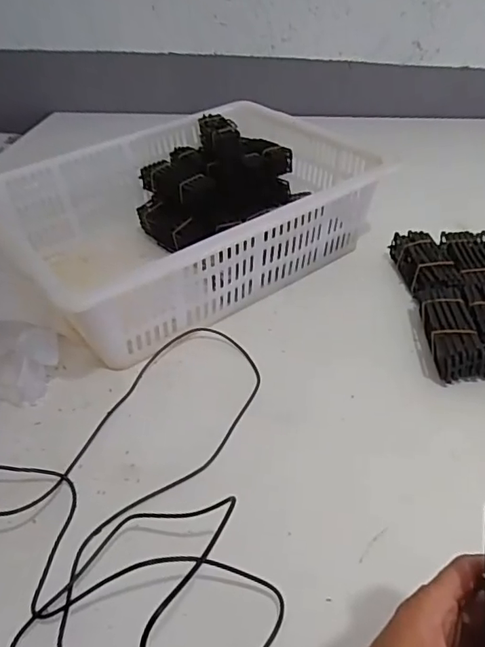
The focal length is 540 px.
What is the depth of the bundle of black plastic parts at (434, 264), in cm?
72.1
